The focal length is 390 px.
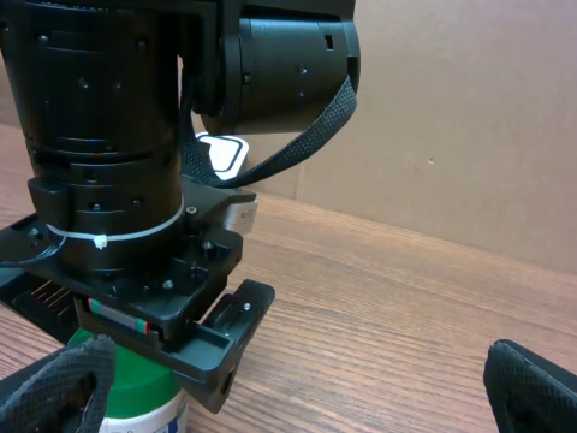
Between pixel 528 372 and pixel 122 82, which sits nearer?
pixel 528 372

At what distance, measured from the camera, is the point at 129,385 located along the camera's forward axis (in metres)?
0.196

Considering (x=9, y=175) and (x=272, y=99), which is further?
(x=9, y=175)

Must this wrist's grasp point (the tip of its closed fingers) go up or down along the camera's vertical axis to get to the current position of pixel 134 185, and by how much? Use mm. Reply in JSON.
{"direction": "up", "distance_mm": 46}

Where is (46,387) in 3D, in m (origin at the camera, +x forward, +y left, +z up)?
(0.073, 0.045, -0.032)

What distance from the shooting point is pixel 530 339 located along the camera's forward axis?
0.412 m

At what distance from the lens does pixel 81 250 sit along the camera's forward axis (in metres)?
0.159

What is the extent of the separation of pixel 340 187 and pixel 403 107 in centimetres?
15.6

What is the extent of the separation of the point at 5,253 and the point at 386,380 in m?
0.291

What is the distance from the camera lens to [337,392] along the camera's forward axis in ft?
1.037

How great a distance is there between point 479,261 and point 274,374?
0.380 metres

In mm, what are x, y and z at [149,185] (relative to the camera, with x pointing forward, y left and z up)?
(157, 55, 12)

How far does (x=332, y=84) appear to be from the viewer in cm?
16.3

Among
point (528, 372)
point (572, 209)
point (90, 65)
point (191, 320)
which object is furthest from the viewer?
point (572, 209)

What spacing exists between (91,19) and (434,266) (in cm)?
50.1

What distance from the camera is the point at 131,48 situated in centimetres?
13.2

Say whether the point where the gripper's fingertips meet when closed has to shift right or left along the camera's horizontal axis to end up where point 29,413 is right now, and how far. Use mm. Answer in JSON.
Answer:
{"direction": "left", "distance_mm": 48}

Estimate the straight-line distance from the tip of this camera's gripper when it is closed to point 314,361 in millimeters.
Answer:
265

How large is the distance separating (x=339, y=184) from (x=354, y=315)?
0.276 metres

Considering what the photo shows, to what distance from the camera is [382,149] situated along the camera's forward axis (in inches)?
23.35

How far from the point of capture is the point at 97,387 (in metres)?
0.091

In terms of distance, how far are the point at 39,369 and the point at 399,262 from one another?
1.607 feet

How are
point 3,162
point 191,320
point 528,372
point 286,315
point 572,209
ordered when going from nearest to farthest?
1. point 528,372
2. point 191,320
3. point 286,315
4. point 572,209
5. point 3,162

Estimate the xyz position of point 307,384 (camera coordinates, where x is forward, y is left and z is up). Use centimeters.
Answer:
(31.9, -1.6, -13.8)

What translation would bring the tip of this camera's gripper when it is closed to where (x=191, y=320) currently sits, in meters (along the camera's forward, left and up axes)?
(0.078, 0.045, -0.011)

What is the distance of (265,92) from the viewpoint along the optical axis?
0.505 feet

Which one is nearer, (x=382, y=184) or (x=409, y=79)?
(x=409, y=79)
